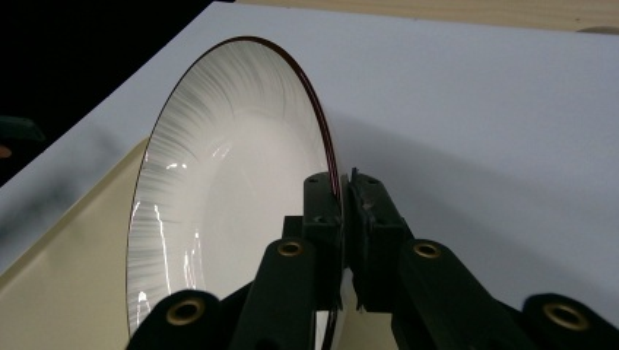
Q1. What's the camera's distance to the point at column 527, row 29 in cm?
A1. Approximately 25.7cm

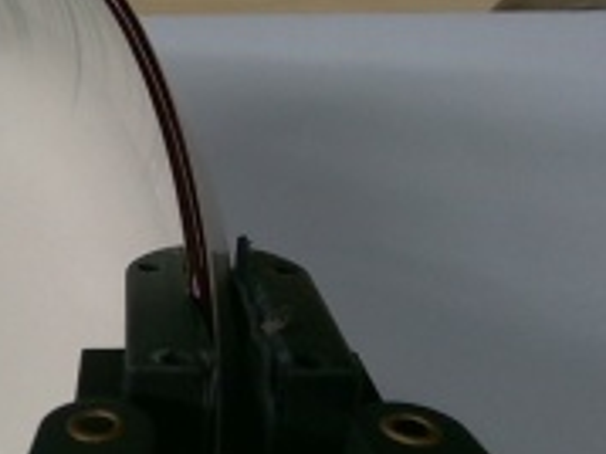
Q2. What's the camera's distance to the point at column 235, row 120 in cm?
A2. Approximately 24.1cm

